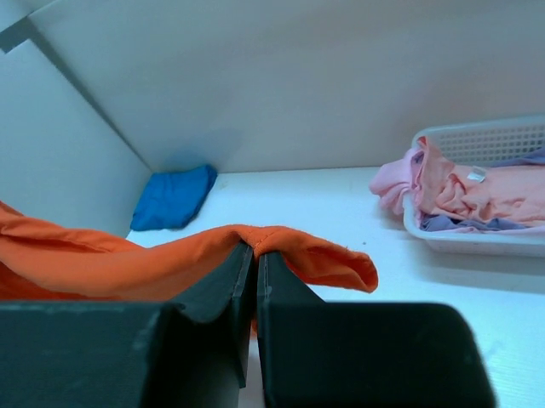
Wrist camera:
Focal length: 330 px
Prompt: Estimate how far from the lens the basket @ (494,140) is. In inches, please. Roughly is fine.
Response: ~24 in

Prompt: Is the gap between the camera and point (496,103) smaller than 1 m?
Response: yes

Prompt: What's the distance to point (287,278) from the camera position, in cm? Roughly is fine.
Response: ~10 cm

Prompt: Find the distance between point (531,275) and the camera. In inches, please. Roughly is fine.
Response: ~20 in

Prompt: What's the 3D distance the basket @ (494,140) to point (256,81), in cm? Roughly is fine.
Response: ~48 cm

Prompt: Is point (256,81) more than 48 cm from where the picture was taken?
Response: yes

